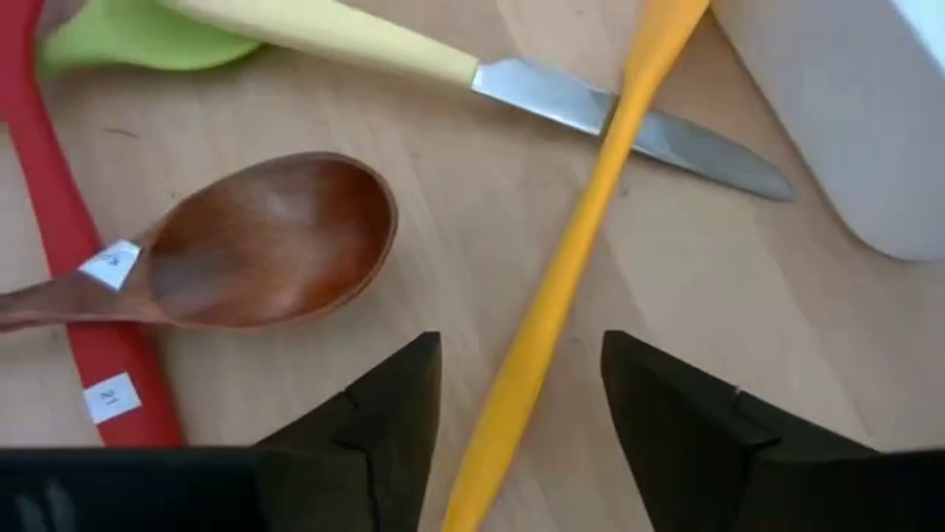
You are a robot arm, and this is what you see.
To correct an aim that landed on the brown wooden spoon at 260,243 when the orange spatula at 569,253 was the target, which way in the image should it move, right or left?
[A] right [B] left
[A]
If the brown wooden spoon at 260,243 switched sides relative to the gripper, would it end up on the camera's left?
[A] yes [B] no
[B]
